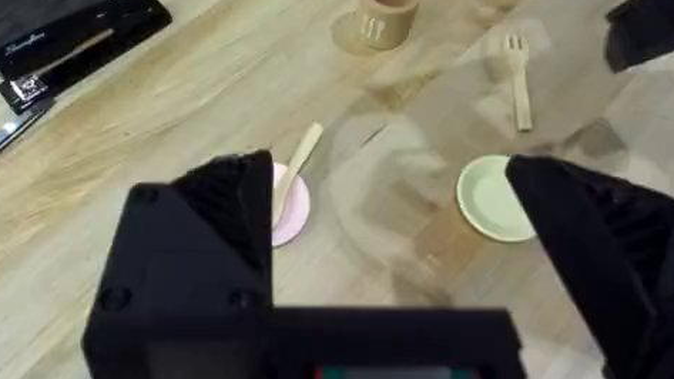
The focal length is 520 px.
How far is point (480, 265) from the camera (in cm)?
43.6
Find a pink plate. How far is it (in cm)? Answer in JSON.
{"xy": [292, 211], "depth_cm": 45.2}
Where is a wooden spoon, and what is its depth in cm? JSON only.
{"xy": [295, 163], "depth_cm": 46.2}
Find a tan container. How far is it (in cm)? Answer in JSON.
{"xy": [388, 6], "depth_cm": 53.0}
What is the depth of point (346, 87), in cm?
52.1
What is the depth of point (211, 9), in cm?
56.9
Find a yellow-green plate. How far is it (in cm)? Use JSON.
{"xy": [490, 197], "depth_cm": 46.2}
